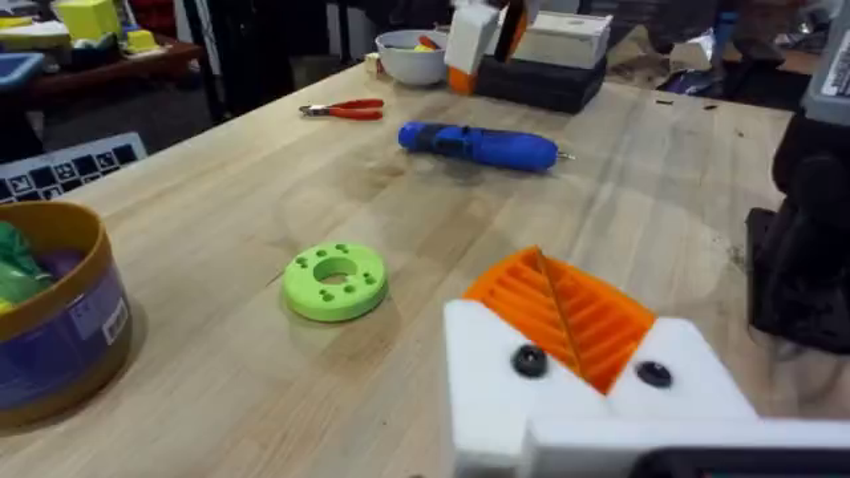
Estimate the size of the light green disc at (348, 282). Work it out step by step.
Actual span ≈ 8.7 cm
Edges: (283, 282), (387, 282)
Span in the image = 387 - 283 = 104 px
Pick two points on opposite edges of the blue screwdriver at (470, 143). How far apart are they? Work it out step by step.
Actual span ≈ 20.6 cm
Edges: (398, 133), (556, 156)
Span in the image = sqrt((556 - 398)^2 + (156 - 133)^2) = 160 px
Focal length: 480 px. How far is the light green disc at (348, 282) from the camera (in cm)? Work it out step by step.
Distance from the camera = focal length * actual span / span in the image = 480 * 8.7 / 104 = 40.2 cm
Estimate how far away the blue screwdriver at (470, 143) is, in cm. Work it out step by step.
Distance from the camera = focal length * actual span / span in the image = 480 * 20.6 / 160 = 61.8 cm
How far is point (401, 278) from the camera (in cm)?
44.4
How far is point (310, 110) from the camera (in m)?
0.766
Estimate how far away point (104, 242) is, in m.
0.324
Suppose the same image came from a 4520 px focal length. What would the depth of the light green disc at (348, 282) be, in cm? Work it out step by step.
Distance from the camera = focal length * actual span / span in the image = 4520 * 8.7 / 104 = 378.1 cm
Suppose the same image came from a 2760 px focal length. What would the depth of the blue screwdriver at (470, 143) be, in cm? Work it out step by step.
Distance from the camera = focal length * actual span / span in the image = 2760 * 20.6 / 160 = 355.4 cm
